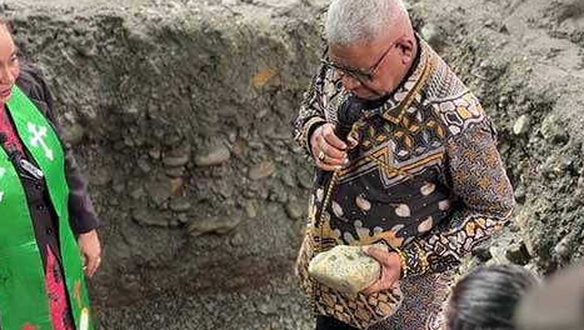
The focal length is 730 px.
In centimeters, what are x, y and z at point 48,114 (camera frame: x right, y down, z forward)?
(-76, -16, 232)

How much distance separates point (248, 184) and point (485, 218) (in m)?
2.04

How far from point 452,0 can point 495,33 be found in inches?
15.5

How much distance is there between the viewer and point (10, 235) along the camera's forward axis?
215cm

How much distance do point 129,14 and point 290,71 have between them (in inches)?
30.9

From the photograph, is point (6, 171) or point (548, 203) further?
point (548, 203)

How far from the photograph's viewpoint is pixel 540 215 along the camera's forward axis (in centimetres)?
257

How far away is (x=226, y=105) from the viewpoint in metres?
3.51

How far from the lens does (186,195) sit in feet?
12.1

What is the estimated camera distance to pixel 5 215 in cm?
212

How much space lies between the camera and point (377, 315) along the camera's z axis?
1991 mm

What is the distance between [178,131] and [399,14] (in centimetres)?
204

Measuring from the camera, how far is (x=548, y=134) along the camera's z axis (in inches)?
102

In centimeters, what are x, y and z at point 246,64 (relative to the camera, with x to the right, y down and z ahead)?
(-21, -47, 341)

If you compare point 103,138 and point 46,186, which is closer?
point 46,186

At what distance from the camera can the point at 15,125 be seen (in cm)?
214

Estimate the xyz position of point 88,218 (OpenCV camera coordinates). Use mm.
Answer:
(-671, 175, 2448)

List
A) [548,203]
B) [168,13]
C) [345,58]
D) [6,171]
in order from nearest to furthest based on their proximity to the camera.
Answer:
[345,58] → [6,171] → [548,203] → [168,13]

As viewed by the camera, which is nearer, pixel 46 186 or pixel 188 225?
pixel 46 186

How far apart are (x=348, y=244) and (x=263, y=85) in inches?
66.4

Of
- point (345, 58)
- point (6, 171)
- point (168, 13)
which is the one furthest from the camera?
point (168, 13)

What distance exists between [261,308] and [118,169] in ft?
3.40

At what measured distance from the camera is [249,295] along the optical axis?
3917mm
